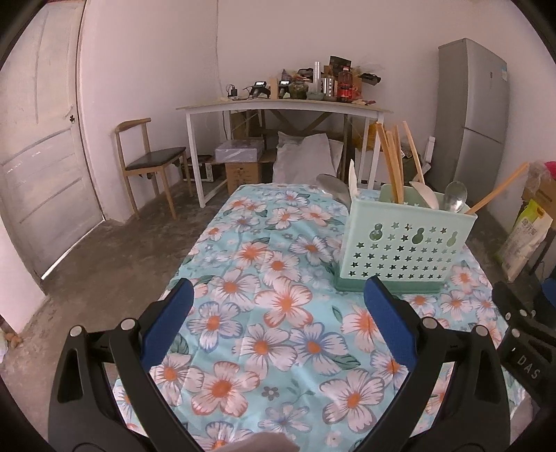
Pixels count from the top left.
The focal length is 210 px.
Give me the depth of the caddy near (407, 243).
23.7 cm

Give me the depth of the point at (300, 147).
152.8 cm

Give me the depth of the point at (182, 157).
149.0 cm

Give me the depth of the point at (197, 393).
15.6 cm

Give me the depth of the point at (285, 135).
165.4 cm

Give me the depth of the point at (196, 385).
16.4 cm

